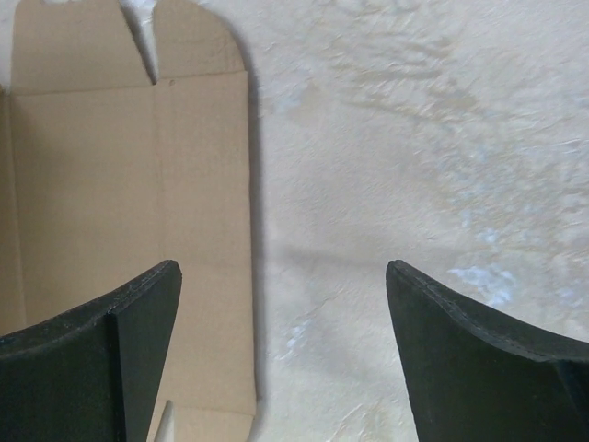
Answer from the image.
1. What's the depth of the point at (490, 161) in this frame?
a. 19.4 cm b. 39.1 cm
a
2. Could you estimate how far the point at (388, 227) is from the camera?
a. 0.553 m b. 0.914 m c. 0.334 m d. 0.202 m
d
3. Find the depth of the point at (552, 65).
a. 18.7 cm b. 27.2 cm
a
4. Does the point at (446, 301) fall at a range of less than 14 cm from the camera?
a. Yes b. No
a
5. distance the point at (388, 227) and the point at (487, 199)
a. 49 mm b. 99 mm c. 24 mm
a
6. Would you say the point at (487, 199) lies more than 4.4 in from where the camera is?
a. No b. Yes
b
